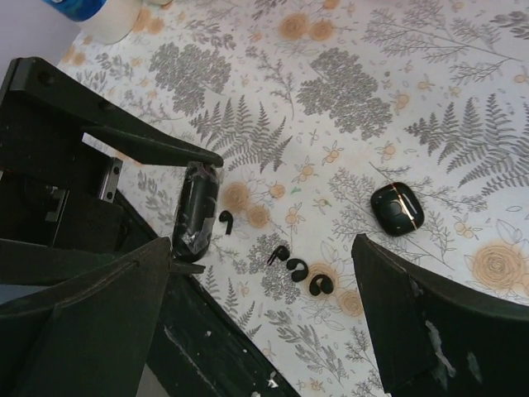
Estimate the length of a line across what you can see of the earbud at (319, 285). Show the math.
True size ~ 2.5 cm
Edges: (310, 285), (332, 285)
Apparent size = 332 - 310 = 22 px
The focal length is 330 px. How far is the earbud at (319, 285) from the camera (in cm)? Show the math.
Depth = focal length * true size / apparent size = 330 * 2.5 / 22 = 37.5 cm
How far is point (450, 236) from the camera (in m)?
0.32
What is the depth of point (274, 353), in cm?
36.8
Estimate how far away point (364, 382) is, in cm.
33.0
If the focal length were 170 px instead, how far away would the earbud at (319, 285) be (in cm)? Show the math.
Depth = focal length * true size / apparent size = 170 * 2.5 / 22 = 19.3 cm
